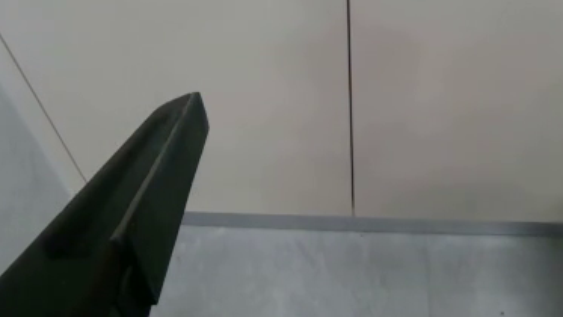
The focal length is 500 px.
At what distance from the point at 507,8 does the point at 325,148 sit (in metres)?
0.290

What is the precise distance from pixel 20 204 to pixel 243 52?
378mm

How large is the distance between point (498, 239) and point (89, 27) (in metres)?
0.689

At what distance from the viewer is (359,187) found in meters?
0.702

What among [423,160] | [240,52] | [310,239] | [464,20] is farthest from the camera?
[310,239]

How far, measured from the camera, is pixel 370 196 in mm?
713

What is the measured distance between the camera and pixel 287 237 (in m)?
0.858

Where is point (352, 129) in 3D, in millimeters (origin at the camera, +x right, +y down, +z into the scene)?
(91, -37, 620)

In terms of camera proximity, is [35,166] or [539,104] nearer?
[539,104]

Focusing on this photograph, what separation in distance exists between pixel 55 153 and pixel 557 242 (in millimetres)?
799

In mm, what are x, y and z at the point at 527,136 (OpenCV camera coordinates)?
(311, -27, 584)

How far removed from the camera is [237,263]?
2.753 ft

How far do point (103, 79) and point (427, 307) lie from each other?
0.558 m

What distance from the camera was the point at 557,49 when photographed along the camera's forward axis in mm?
487

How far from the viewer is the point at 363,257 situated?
0.812 m

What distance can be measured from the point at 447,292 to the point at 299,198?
10.92 inches

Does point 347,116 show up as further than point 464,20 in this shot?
Yes

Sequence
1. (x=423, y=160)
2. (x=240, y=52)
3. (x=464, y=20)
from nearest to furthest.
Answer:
(x=464, y=20)
(x=240, y=52)
(x=423, y=160)

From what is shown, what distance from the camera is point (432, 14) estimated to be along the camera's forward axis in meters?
0.483

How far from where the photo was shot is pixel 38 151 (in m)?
0.723

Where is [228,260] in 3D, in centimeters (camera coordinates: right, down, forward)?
(-8.5, 16.8, 84.6)

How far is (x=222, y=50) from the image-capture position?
0.561 metres

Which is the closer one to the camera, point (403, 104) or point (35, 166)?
point (403, 104)
